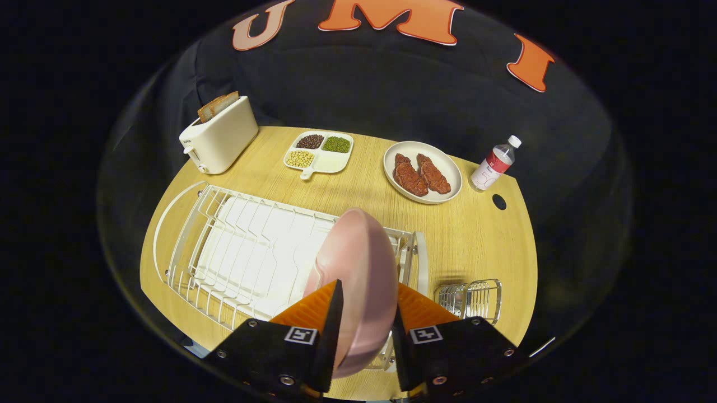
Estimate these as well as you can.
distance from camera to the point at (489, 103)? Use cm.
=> 31.8 centimetres
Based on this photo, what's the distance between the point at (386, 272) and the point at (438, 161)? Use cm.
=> 40.7 centimetres
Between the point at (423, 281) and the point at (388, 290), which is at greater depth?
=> the point at (423, 281)
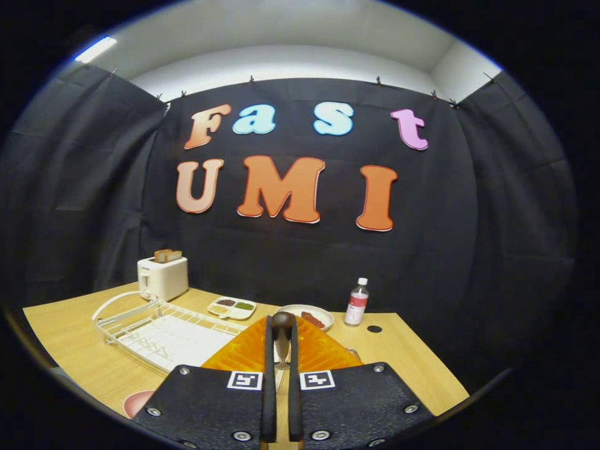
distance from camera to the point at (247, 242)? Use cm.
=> 81.5 centimetres
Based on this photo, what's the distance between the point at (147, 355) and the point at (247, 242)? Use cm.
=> 62.4 centimetres
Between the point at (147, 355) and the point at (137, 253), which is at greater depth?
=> the point at (137, 253)
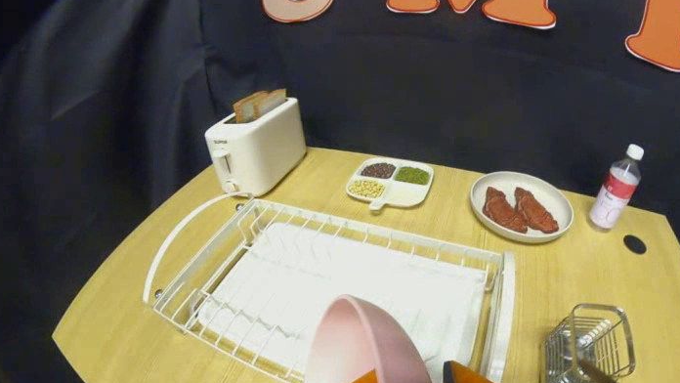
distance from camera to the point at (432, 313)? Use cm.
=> 33.9 centimetres
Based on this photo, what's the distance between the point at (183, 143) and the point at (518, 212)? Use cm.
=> 94.0 centimetres
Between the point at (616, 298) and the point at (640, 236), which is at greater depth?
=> the point at (640, 236)
